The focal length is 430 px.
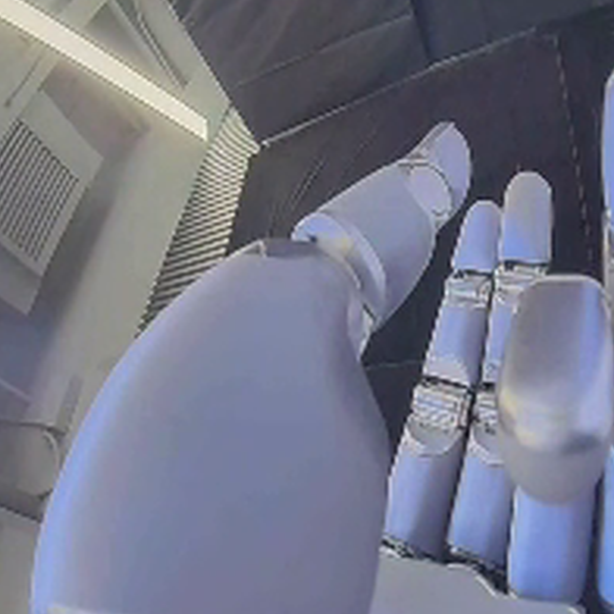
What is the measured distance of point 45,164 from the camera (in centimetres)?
159.5

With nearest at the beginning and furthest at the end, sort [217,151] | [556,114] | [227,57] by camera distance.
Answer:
[556,114], [227,57], [217,151]

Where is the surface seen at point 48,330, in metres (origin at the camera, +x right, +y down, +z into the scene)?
(-1.048, 0.073, 1.571)

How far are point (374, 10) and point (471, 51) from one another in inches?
11.35

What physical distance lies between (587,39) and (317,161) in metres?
0.791

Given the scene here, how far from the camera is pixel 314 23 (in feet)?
3.784

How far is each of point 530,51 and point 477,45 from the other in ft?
0.548

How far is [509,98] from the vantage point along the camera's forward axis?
2.940ft

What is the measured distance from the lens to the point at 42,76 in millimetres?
1476

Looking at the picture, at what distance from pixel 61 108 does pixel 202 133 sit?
65.7 cm

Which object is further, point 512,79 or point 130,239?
point 130,239

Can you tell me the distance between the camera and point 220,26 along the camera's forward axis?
1.245 meters

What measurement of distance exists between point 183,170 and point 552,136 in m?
1.722

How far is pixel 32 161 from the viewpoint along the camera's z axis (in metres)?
1.545

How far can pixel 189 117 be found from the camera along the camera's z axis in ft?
5.932

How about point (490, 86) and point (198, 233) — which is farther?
point (198, 233)

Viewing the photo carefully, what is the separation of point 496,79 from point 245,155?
912 millimetres

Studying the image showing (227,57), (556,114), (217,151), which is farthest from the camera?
(217,151)

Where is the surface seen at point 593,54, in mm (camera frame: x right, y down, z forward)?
(659, -483, 787)

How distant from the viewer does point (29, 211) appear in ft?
5.037

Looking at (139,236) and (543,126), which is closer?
(543,126)

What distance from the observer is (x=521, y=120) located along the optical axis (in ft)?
2.770

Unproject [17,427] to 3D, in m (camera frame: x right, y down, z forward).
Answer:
(-1.149, 0.371, 1.463)
